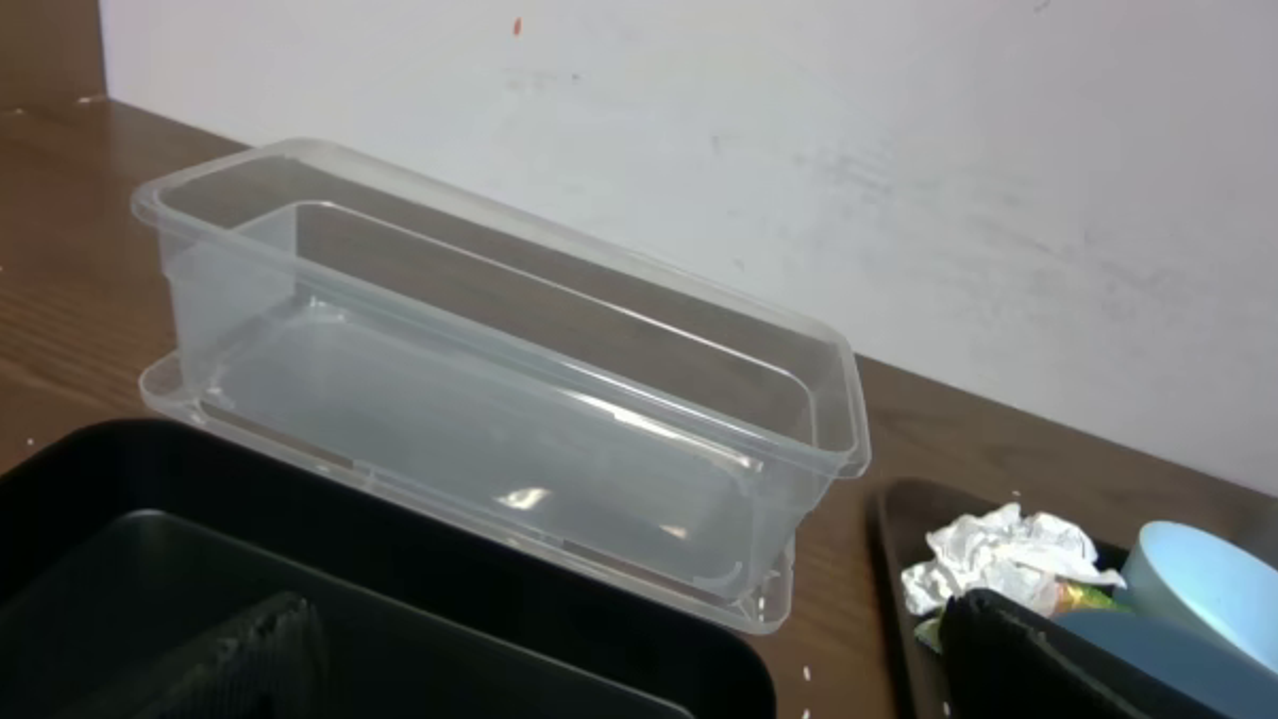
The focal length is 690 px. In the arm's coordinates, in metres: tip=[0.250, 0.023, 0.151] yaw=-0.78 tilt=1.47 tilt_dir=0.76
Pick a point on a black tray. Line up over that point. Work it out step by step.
Black tray: pixel (505, 662)
Where the gripper would land: below the picture
Error right in the picture ≈ 0.003 m
Error up in the picture ≈ 0.108 m
Picture right, in the arm's axes = (cos(yaw), sin(yaw)) = (cos(-0.78), sin(-0.78)) = (0.711, -0.703)
Picture up, in the arm's axes = (-sin(yaw), cos(yaw)) = (0.703, 0.711)
Move = error right × picture right + error up × picture up = 0.003 × (0.711, -0.703) + 0.108 × (0.703, 0.711) = (0.078, 0.075) m
New position = tip + move = (0.250, 0.023) + (0.078, 0.075) = (0.328, 0.098) m
Length of the move = √(0.078² + 0.075²) = 0.108 m
Lined up before the move (within 0.02 m)? 0.108 ≥ 0.02, so no
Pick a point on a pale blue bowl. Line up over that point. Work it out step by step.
Pale blue bowl: pixel (1200, 586)
Where the gripper would land: below the picture
Error right in the picture ≈ 0.374 m
Error up in the picture ≈ 0.204 m
Picture right, in the arm's axes = (cos(yaw), sin(yaw)) = (cos(-0.78), sin(-0.78)) = (0.711, -0.703)
Picture up, in the arm's axes = (-sin(yaw), cos(yaw)) = (0.703, 0.711)
Move = error right × picture right + error up × picture up = 0.374 × (0.711, -0.703) + 0.204 × (0.703, 0.711) = (0.409, -0.118) m
New position = tip + move = (0.250, 0.023) + (0.409, -0.118) = (0.659, -0.095) m
Length of the move = √(0.409² + (-0.118)²) = 0.426 m
Lined up before the move (within 0.02 m)? 0.426 ≥ 0.02, so no
